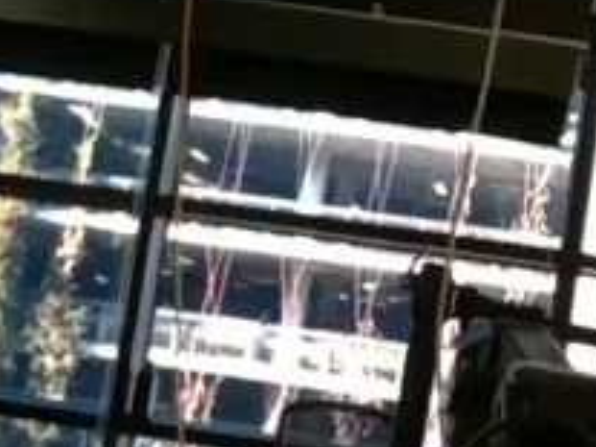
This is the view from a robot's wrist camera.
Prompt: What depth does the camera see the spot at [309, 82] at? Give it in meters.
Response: 3.589

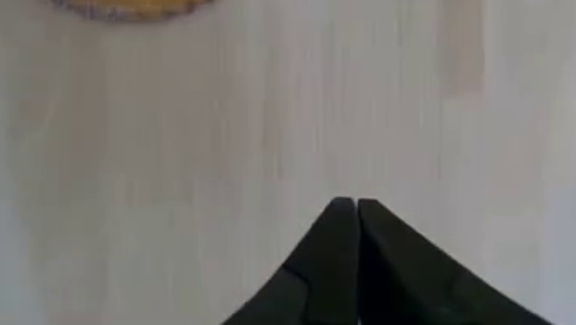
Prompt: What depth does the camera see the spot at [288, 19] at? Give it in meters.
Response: 0.290

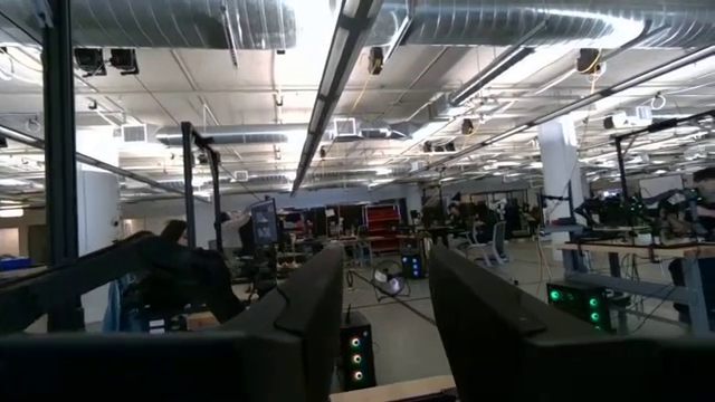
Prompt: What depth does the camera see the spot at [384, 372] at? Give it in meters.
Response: 2.868

